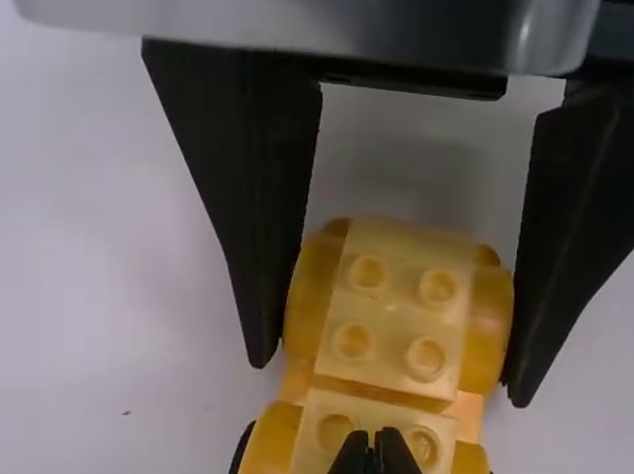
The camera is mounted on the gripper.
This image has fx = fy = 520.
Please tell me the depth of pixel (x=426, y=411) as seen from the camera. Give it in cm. 10.9 centimetres
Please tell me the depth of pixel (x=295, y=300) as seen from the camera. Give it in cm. 12.4 centimetres
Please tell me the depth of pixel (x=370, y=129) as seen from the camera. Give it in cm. 18.0 centimetres
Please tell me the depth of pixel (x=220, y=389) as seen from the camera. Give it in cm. 14.8 centimetres
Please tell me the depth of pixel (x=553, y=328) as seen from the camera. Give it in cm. 10.5 centimetres
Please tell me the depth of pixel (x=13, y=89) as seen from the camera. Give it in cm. 19.9 centimetres
